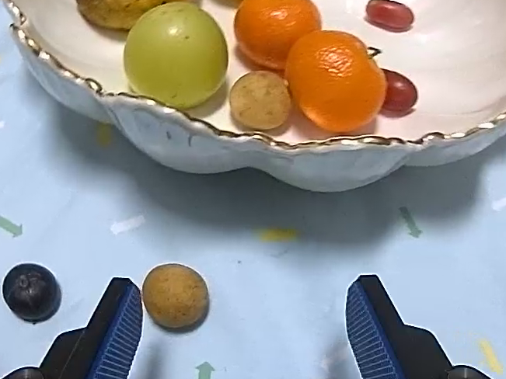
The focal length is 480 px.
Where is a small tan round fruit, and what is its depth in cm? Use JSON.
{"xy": [176, 295], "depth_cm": 15.1}
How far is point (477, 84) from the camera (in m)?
0.213
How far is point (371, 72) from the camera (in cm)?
19.2
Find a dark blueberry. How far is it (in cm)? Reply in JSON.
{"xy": [32, 291], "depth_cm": 15.2}
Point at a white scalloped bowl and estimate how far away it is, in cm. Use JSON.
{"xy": [314, 163], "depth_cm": 14.1}
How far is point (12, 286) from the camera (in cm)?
15.3
